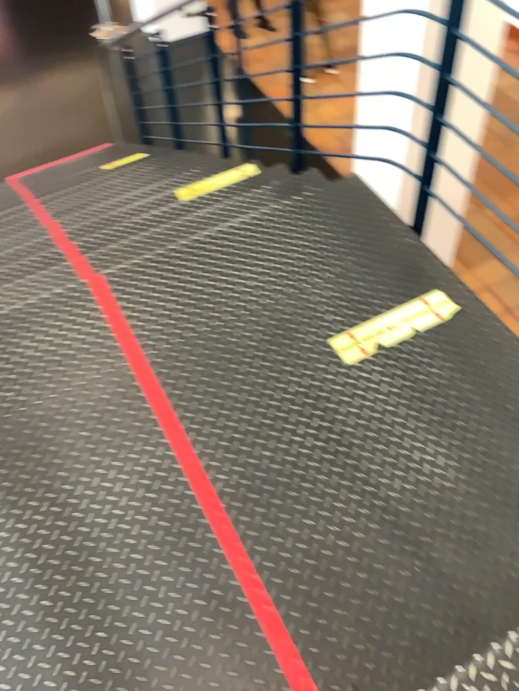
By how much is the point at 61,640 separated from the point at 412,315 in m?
1.29

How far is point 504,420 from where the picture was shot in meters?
1.88

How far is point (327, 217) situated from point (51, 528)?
1330 mm

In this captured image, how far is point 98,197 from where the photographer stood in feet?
12.0

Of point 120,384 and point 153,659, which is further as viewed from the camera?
point 120,384

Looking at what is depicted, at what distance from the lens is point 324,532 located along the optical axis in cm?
173

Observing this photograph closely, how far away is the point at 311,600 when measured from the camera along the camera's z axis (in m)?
1.63

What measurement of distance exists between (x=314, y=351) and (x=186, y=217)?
970 mm

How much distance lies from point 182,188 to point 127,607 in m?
2.19

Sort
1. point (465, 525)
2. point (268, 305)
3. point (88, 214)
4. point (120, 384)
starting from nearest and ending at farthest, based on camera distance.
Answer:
point (465, 525) → point (120, 384) → point (268, 305) → point (88, 214)

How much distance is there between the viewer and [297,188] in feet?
9.23

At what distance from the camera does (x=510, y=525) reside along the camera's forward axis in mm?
1699

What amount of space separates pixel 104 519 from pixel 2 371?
2.02 feet

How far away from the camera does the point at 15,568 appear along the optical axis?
1.71 meters

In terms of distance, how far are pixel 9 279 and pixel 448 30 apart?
1919 mm

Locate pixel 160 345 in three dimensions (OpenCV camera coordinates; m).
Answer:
(-0.30, 0.00, 2.11)

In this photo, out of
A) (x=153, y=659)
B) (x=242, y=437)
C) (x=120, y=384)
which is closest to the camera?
(x=153, y=659)

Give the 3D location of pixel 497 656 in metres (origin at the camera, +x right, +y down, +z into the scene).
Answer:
(0.47, 0.61, 1.38)

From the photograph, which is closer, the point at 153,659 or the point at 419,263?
the point at 153,659

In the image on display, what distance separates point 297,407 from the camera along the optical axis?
1.95 meters

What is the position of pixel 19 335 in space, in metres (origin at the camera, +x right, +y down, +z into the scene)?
(-0.76, -0.03, 2.22)

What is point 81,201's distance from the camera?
3.64 m
